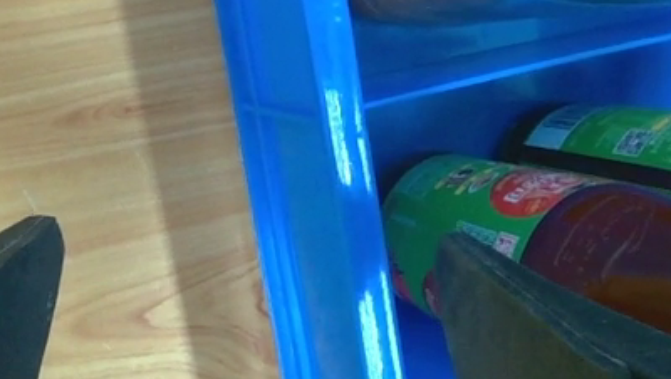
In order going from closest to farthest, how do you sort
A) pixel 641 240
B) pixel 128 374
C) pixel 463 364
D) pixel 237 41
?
pixel 463 364
pixel 641 240
pixel 237 41
pixel 128 374

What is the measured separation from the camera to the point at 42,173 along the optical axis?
0.21 meters

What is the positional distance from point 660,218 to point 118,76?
0.15m

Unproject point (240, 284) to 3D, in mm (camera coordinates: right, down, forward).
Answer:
(-33, 32, 246)

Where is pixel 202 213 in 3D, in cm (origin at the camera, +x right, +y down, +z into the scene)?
(-4.4, 0.8, 23.6)

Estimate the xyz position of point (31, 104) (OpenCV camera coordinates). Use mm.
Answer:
(-92, -25, 208)

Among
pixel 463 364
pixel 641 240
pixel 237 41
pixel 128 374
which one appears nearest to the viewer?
pixel 463 364

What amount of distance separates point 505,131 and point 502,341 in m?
0.17

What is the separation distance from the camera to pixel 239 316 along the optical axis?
248mm

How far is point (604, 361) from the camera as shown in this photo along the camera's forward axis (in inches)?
3.37

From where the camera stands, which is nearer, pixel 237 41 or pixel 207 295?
pixel 237 41

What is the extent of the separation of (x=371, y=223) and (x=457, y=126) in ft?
0.38

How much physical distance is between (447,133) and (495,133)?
2.0cm

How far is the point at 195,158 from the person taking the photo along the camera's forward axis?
0.761ft

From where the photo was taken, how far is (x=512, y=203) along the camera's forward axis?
19.4 centimetres

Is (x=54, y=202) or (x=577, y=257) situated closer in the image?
(x=577, y=257)

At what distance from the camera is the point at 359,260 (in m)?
0.16

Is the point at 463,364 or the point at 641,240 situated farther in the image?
the point at 641,240

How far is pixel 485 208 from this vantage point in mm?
199

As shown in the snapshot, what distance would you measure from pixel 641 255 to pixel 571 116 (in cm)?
10.6

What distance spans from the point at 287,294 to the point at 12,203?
0.09 metres

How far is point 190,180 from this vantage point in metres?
0.23

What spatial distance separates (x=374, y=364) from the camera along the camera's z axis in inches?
6.41
